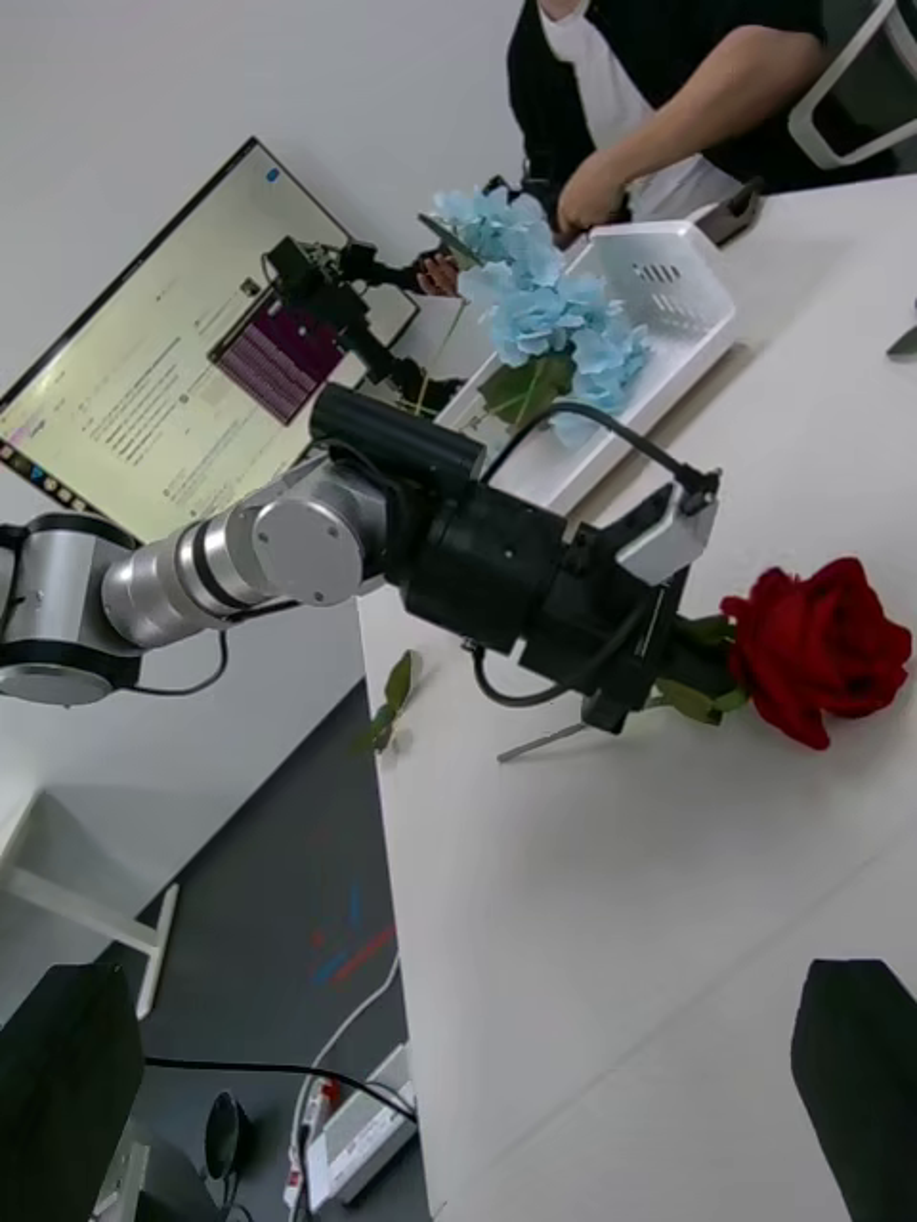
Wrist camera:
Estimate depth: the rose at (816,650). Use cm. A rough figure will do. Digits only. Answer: 36
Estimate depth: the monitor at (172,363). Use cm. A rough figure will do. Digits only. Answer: 198
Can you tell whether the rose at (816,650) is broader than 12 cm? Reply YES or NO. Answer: NO
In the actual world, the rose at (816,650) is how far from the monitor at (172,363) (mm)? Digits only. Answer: 1981
